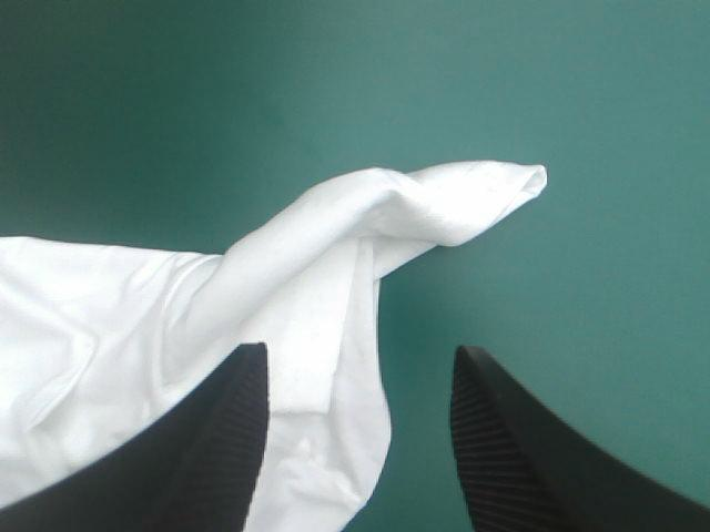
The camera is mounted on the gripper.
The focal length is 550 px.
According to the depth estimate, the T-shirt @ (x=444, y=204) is 0.23 meters from the camera.
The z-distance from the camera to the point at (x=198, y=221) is 0.25 meters.
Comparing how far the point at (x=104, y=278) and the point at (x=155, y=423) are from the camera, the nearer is the point at (x=155, y=423).
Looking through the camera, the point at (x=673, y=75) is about 0.24 meters away.
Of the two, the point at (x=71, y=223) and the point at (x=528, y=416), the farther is the point at (x=71, y=223).
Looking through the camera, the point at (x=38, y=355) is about 0.25 meters away.
